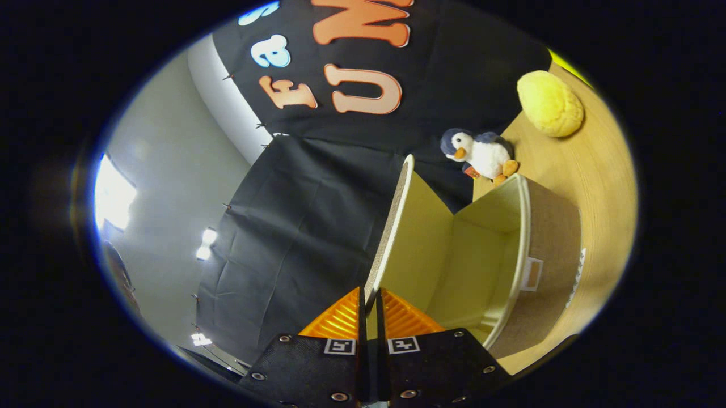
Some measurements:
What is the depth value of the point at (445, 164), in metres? 0.952 m
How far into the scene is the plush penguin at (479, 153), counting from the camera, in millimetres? 424 mm
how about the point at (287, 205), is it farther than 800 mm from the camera yes
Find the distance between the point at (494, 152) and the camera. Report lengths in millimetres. 397 mm
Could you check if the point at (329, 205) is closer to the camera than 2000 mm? yes
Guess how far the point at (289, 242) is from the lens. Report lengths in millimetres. 1062 mm
